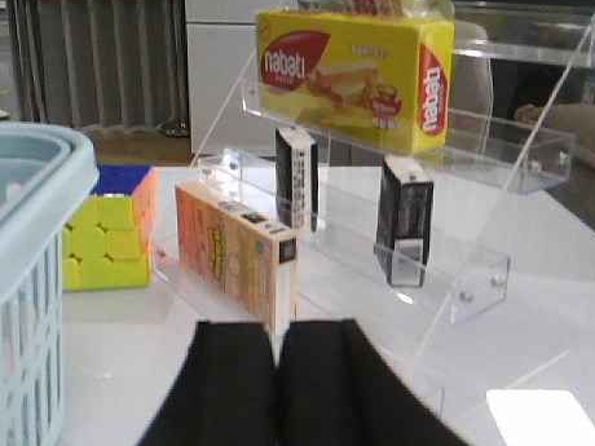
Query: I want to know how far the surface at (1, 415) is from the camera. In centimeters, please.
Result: 28.1
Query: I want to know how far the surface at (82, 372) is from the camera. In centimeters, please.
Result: 46.3
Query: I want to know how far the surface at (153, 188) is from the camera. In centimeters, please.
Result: 62.2
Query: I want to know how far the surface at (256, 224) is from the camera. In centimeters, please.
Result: 49.6
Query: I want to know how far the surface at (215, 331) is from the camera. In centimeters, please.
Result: 10.9
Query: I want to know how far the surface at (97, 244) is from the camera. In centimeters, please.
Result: 55.7
